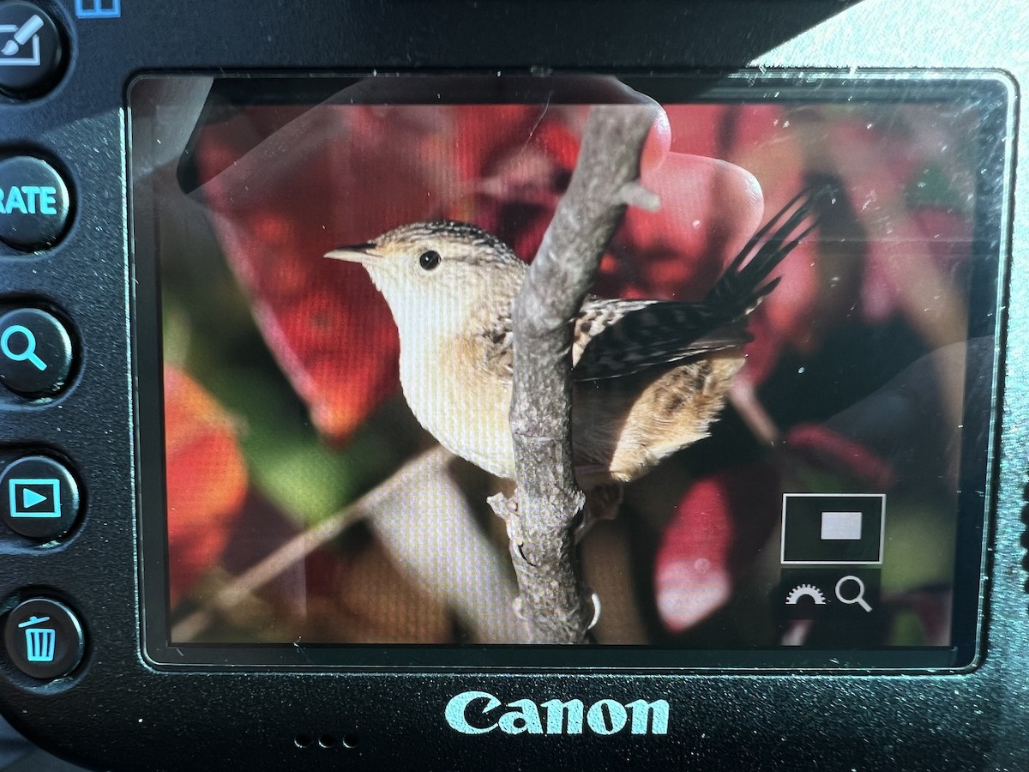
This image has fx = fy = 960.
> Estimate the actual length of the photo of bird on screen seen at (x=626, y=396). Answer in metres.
0.068 meters
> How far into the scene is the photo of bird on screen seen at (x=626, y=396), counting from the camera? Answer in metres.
0.083 meters
